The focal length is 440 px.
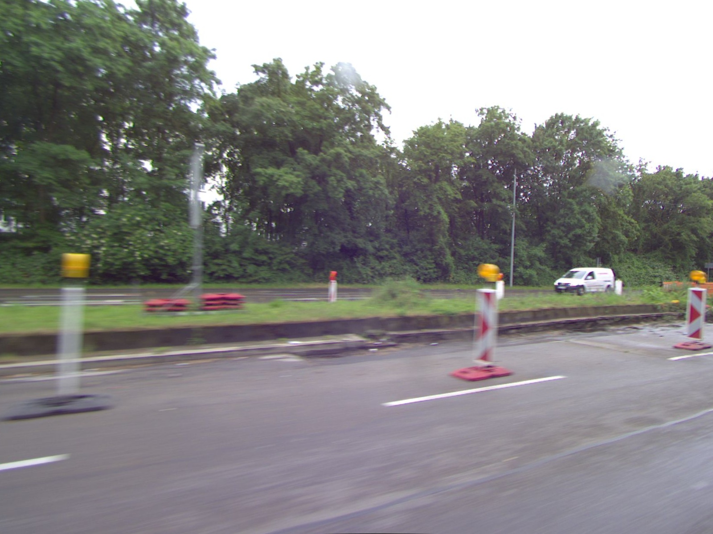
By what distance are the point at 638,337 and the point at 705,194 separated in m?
60.6

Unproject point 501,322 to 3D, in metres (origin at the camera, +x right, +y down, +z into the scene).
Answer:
(3.86, 1.41, 11.40)

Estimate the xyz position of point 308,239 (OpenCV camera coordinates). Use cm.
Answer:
(-320, -180, 2990)

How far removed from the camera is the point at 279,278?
29092mm

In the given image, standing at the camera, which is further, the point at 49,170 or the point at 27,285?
the point at 49,170

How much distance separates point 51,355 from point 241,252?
845 inches

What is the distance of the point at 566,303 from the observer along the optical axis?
13317mm

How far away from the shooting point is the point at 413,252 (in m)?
34.9

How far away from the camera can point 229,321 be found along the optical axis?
8444 millimetres

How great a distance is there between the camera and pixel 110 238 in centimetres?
2410

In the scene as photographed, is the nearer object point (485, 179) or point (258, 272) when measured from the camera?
point (258, 272)

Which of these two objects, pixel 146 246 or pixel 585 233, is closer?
pixel 146 246

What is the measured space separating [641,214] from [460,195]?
31.9 m

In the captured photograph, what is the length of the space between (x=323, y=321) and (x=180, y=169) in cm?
2258

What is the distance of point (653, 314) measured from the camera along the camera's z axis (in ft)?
49.4

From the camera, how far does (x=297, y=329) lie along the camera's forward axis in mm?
9045

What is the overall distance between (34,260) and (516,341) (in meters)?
25.2

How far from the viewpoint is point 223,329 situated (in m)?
8.31

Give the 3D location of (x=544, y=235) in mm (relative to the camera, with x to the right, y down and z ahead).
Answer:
(21202, -3444, 48398)

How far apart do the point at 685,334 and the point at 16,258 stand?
29686 mm

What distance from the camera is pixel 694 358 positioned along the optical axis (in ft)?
24.5

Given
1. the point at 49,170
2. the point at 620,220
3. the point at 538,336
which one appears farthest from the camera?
the point at 620,220

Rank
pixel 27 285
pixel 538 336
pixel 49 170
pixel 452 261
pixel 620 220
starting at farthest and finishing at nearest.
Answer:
1. pixel 620 220
2. pixel 452 261
3. pixel 49 170
4. pixel 27 285
5. pixel 538 336
